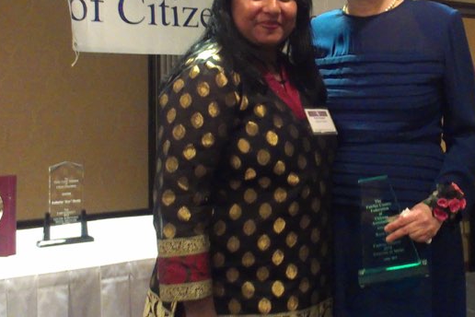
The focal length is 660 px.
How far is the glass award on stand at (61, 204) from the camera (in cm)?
210.4
